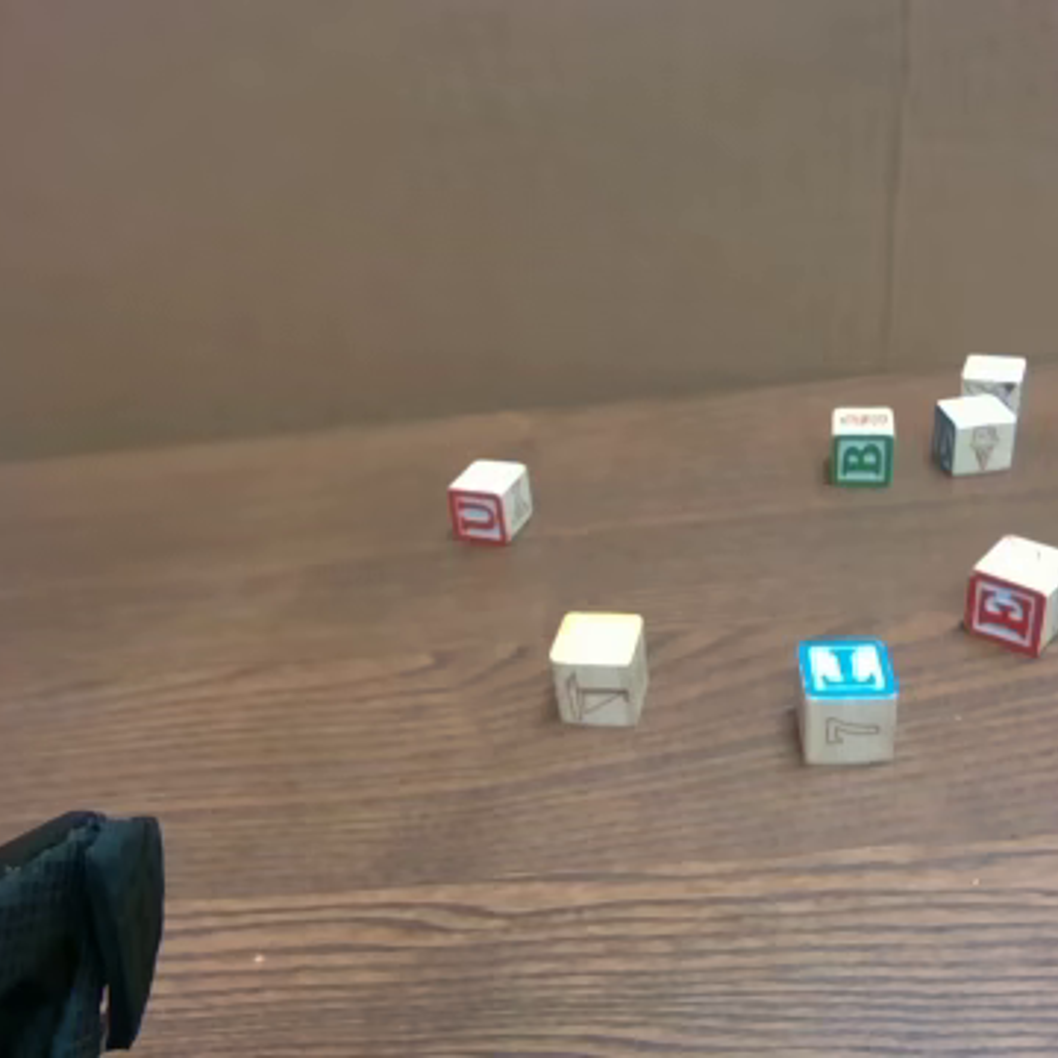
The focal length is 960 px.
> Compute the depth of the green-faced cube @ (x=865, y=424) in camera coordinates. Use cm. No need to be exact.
about 48 cm
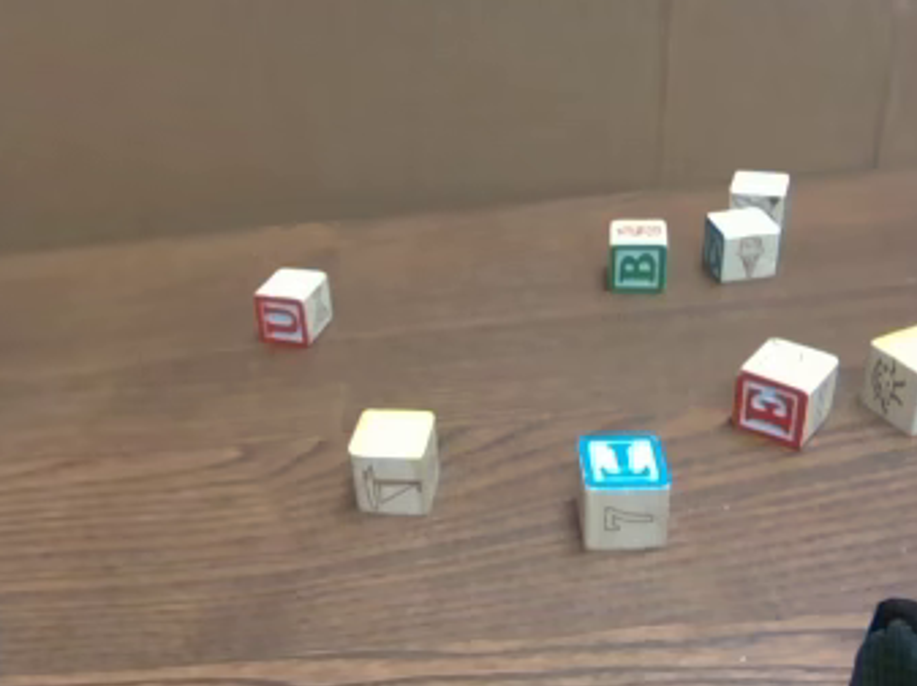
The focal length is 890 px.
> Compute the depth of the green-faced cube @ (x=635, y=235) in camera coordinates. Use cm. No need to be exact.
about 48 cm
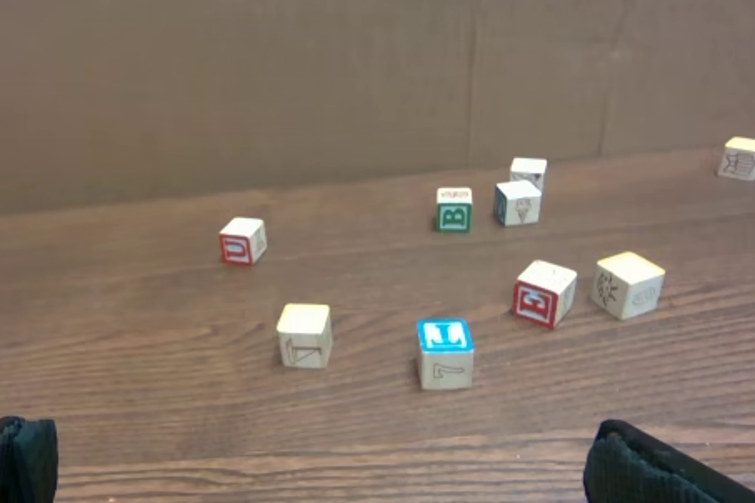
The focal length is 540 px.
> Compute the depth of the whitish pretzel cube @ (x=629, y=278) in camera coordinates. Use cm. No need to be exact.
about 35 cm
